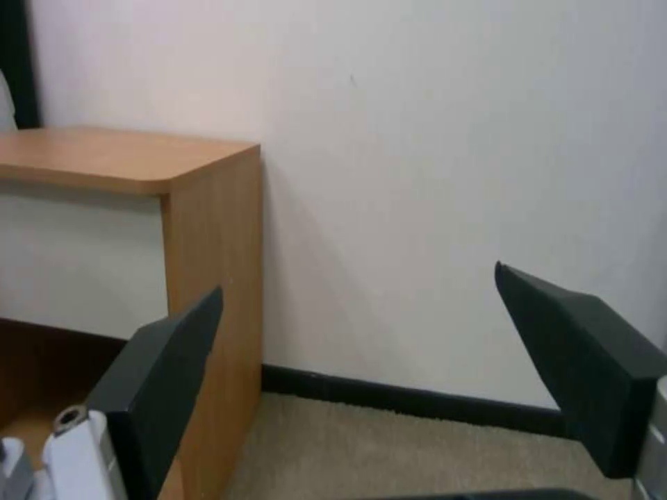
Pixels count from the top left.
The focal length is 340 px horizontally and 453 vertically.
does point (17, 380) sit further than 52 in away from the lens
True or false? false
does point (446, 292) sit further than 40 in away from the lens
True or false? false
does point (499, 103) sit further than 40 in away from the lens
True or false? false
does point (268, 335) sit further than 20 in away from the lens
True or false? true
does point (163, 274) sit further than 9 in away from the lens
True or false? true
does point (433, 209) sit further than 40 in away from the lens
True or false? false
